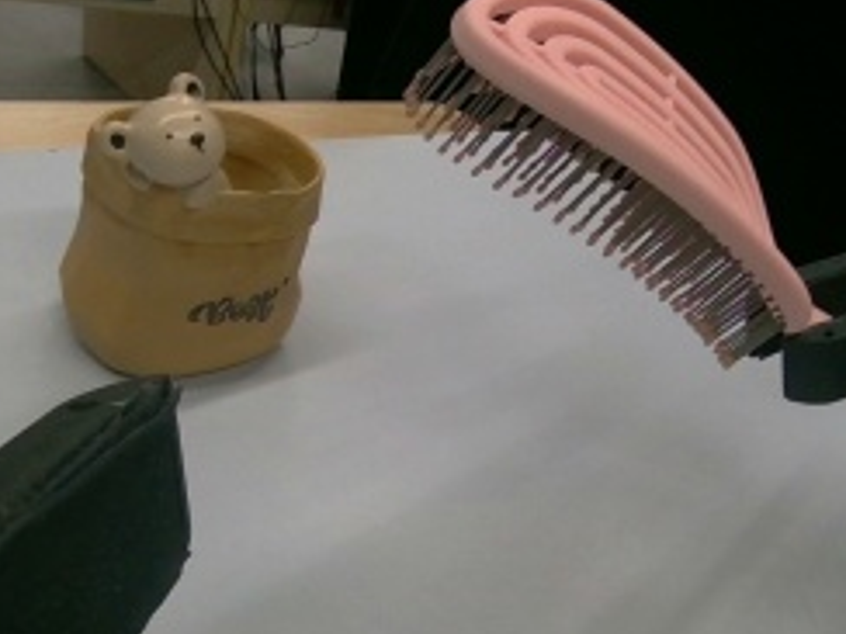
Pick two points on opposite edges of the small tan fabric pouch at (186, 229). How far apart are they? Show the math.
Real span ≈ 7.3 cm
Edge pixels: (83, 209), (304, 253)
Apparent span = √((304 − 83)² + (253 − 209)²) = 225 px
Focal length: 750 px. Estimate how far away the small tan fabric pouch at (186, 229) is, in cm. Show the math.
Depth = focal length × real span ÷ apparent span = 750 × 7.3 ÷ 225 = 24.3 cm
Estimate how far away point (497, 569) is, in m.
0.254
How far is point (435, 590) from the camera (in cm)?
23.9
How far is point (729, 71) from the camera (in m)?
1.233
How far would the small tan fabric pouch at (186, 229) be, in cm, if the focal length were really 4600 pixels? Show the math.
Depth = focal length × real span ÷ apparent span = 4600 × 7.3 ÷ 225 = 149.2 cm
